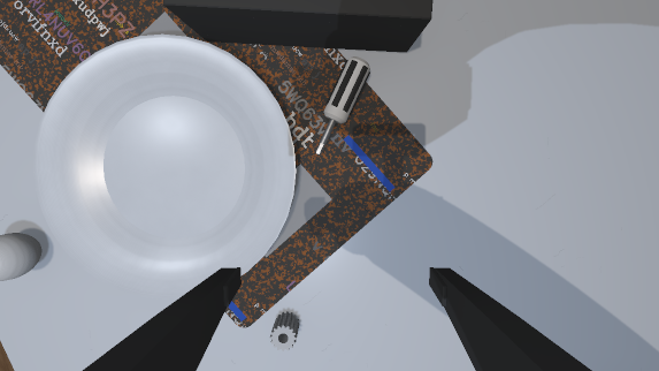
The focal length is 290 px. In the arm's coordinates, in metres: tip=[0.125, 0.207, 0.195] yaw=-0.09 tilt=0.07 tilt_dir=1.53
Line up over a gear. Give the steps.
Gear: pixel (286, 326)
Spot straight below the gripper: (334, 206)
Gap right in the picture ≈ -0.042 m
Gap up in the picture ≈ -0.100 m
Picture right, in the arm's axes = (cos(yaw), sin(yaw)) = (cos(-0.09), sin(-0.09)) = (0.996, -0.090)
Picture up, in the arm's axes = (-sin(yaw), cos(yaw)) = (0.090, 0.996)
Move = gap right × picture right + gap up × picture up = -0.042 × (0.996, -0.090) + (-0.100) × (0.090, 0.996) = (-0.051, -0.096) m
Target = tip + move = (0.125, 0.207) + (-0.051, -0.096) = (0.074, 0.111) m
Length of the move = √((-0.051)² + (-0.096)²) = 0.109 m
Lined up before moving (within 0.02 m)? 0.109 ≥ 0.02, so no
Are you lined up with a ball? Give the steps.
Ball: pixel (7, 257)
Spot straight below the gripper: (334, 206)
Gap right in the picture ≈ -0.271 m
Gap up in the picture ≈ -0.035 m
Picture right, in the arm's axes = (cos(yaw), sin(yaw)) = (cos(-0.09), sin(-0.09)) = (0.996, -0.090)
Picture up, in the arm's axes = (-sin(yaw), cos(yaw)) = (0.090, 0.996)
Move = gap right × picture right + gap up × picture up = -0.271 × (0.996, -0.090) + (-0.035) × (0.090, 0.996) = (-0.273, -0.010) m
Target = tip + move = (0.125, 0.207) + (-0.273, -0.010) = (-0.148, 0.197) m
Length of the move = √((-0.273)² + (-0.010)²) = 0.273 m
Lined up (within 0.02 m)? 0.273 ≥ 0.02, so no
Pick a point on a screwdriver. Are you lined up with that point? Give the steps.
Screwdriver: pixel (344, 95)
Spot straight below the gripper: (334, 206)
Gap right in the picture ≈ 0.008 m
Gap up in the picture ≈ 0.098 m
Picture right, in the arm's axes = (cos(yaw), sin(yaw)) = (cos(-0.09), sin(-0.09)) = (0.996, -0.090)
Picture up, in the arm's axes = (-sin(yaw), cos(yaw)) = (0.090, 0.996)
Move = gap right × picture right + gap up × picture up = 0.008 × (0.996, -0.090) + 0.098 × (0.090, 0.996) = (0.017, 0.097) m
Target = tip + move = (0.125, 0.207) + (0.017, 0.097) = (0.142, 0.304) m
Length of the move = √(0.017² + 0.097²) = 0.098 m
Lined up (within 0.02 m)? 0.098 ≥ 0.02, so no
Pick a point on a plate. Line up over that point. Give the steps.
Plate: pixel (163, 165)
Spot straight below the gripper: (334, 206)
Gap right in the picture ≈ -0.156 m
Gap up in the picture ≈ 0.039 m
Picture right, in the arm's axes = (cos(yaw), sin(yaw)) = (cos(-0.09), sin(-0.09)) = (0.996, -0.090)
Picture up, in the arm's axes = (-sin(yaw), cos(yaw)) = (0.090, 0.996)
Move = gap right × picture right + gap up × picture up = -0.156 × (0.996, -0.090) + 0.039 × (0.090, 0.996) = (-0.152, 0.053) m
Target = tip + move = (0.125, 0.207) + (-0.152, 0.053) = (-0.027, 0.260) m
Length of the move = √((-0.152)² + 0.053²) = 0.161 m
Lined up before moving (within 0.02 m)? 0.161 ≥ 0.02, so no
